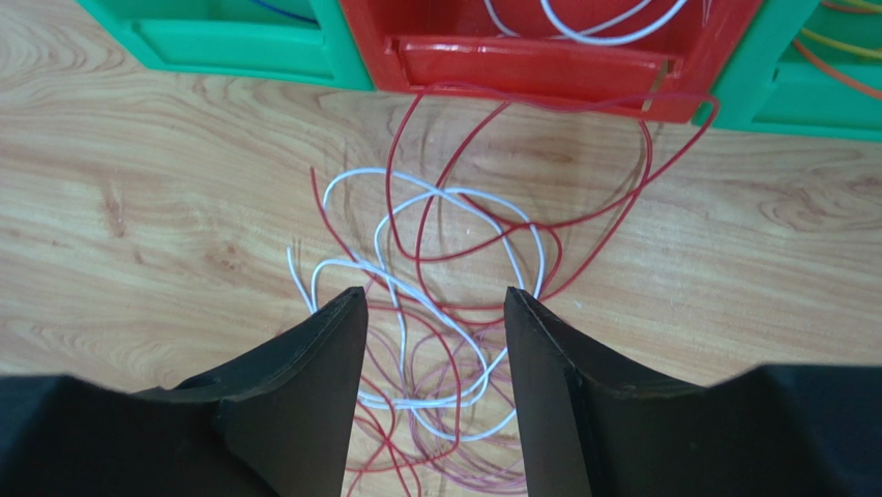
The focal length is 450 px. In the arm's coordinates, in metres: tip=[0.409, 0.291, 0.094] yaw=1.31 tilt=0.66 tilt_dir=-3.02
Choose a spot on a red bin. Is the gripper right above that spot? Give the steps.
Red bin: at (430, 40)
Going straight down, the gripper lands at: (480, 239)
Offset right in the picture ≈ -0.009 m
Offset up in the picture ≈ 0.085 m
Picture right, in the arm's axes = (cos(yaw), sin(yaw)) = (cos(1.31), sin(1.31)) = (0.258, 0.966)
Picture up, in the arm's axes = (-sin(yaw), cos(yaw)) = (-0.966, 0.258)
Move = offset right × picture right + offset up × picture up = -0.009 × (0.258, 0.966) + 0.085 × (-0.966, 0.258) = (-0.084, 0.013) m
Goal = tip + move = (0.409, 0.291) + (-0.084, 0.013) = (0.325, 0.304) m
Distance to move = √((-0.084)² + 0.013²) = 0.085 m
Lined up (within 0.02 m)? 0.085 ≥ 0.02, so no
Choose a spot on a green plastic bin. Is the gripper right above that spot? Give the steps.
Green plastic bin: at (215, 36)
Going straight down, the gripper lands at: (480, 239)
Offset right in the picture ≈ -0.103 m
Offset up in the picture ≈ 0.092 m
Picture right, in the arm's axes = (cos(yaw), sin(yaw)) = (cos(1.31), sin(1.31)) = (0.258, 0.966)
Picture up, in the arm's axes = (-sin(yaw), cos(yaw)) = (-0.966, 0.258)
Move = offset right × picture right + offset up × picture up = -0.103 × (0.258, 0.966) + 0.092 × (-0.966, 0.258) = (-0.115, -0.076) m
Goal = tip + move = (0.409, 0.291) + (-0.115, -0.076) = (0.294, 0.215) m
Distance to move = √((-0.115)² + (-0.076)²) = 0.138 m
Lined up (within 0.02 m)? 0.138 ≥ 0.02, so no
